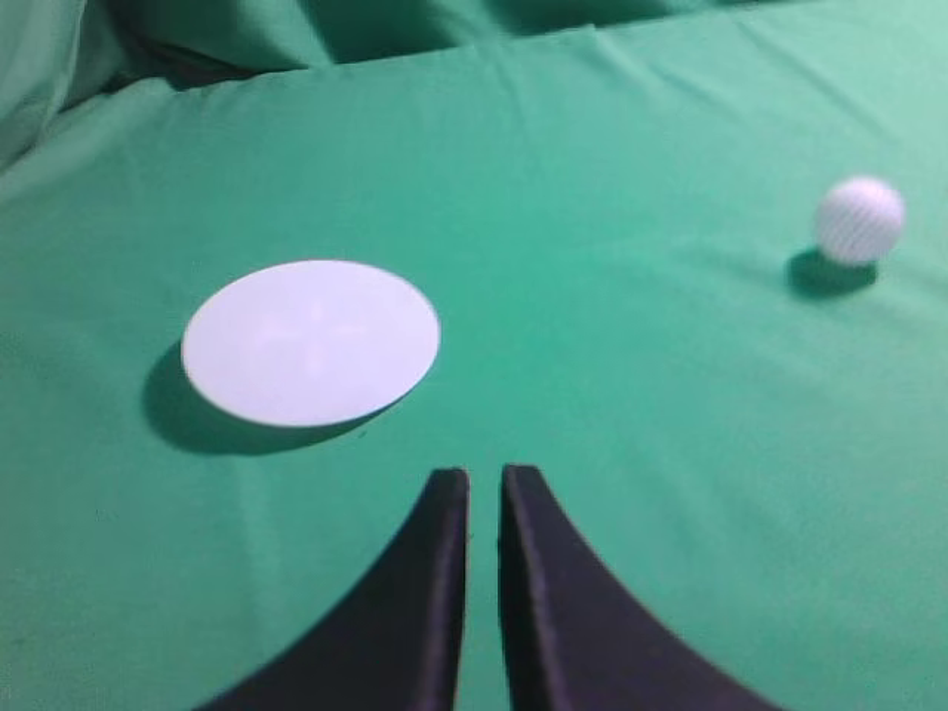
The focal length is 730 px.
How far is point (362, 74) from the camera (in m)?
0.65
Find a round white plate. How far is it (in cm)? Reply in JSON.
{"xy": [304, 344], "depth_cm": 34.4}
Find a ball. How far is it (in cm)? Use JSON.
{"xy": [861, 215], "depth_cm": 34.0}
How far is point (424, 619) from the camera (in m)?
0.07
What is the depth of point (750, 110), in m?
0.52
